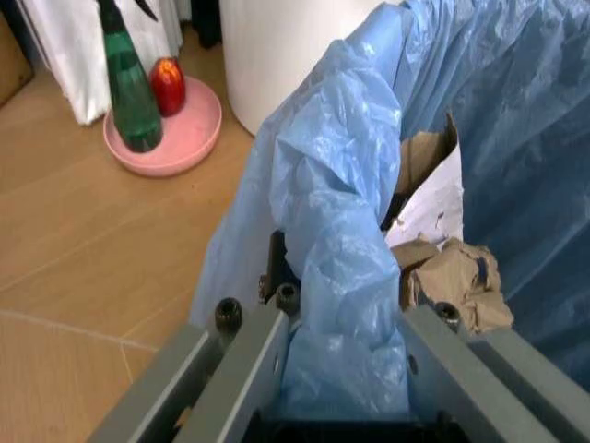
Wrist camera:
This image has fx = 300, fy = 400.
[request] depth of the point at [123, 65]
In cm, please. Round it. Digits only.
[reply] 46
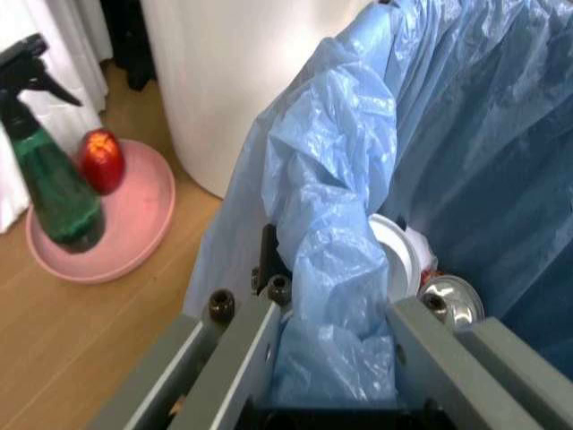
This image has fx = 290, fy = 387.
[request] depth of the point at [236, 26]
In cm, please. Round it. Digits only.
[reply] 32
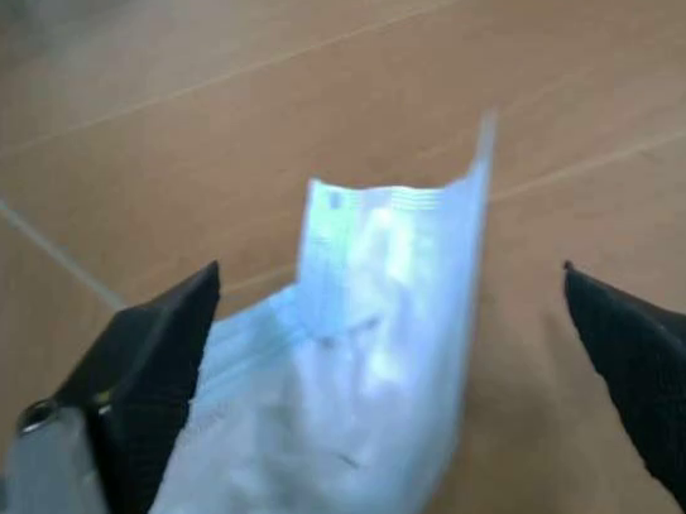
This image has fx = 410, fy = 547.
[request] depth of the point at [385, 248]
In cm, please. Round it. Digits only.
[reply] 17
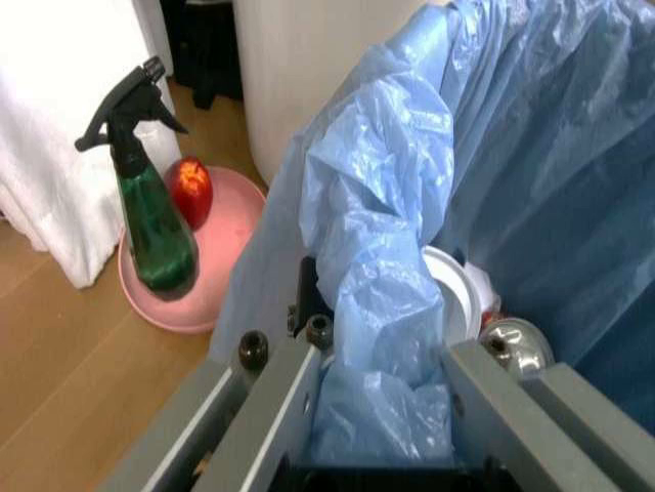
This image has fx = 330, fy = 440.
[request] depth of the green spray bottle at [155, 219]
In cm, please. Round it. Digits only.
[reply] 37
